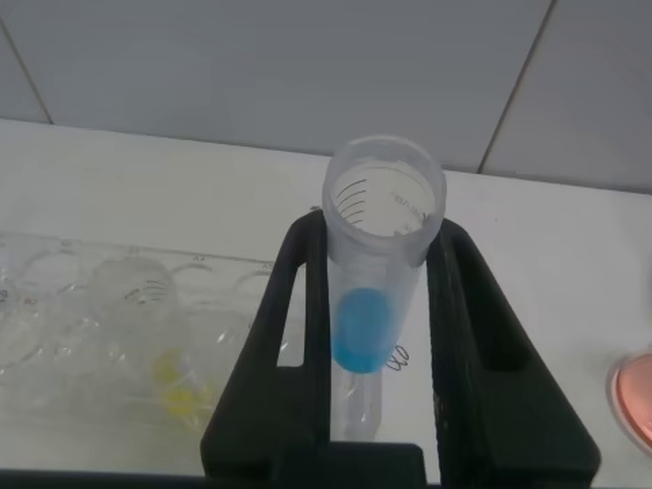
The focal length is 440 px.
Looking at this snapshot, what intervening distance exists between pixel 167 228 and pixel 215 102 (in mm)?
119

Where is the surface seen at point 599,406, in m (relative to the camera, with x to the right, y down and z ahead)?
(0.174, 0.103, 0.272)

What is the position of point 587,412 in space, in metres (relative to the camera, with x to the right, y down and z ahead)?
(0.165, 0.106, 0.269)

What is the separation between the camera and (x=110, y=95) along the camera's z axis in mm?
386

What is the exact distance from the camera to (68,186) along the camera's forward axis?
1.206ft

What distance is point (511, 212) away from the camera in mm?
380

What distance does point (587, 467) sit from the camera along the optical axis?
6.1 cm

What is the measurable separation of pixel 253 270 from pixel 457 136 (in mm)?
211

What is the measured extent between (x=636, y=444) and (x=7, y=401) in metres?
0.371

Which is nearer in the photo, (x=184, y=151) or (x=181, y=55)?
(x=181, y=55)

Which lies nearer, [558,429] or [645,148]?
[558,429]

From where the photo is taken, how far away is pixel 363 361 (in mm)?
158

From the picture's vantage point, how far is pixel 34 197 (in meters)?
0.358

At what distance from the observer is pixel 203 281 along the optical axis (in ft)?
1.033

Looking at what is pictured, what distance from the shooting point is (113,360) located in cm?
26.4

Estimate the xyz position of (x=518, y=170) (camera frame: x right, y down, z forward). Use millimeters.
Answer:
(179, -69, 404)

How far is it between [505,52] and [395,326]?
270 millimetres

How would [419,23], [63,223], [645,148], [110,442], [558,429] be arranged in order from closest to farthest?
[558,429]
[110,442]
[419,23]
[63,223]
[645,148]

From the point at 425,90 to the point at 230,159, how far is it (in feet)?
0.590

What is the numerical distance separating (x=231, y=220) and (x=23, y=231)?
153mm

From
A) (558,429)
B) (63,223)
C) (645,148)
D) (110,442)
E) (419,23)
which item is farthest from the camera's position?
(645,148)

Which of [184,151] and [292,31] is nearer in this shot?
[292,31]

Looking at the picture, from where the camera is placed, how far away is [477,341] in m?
0.086
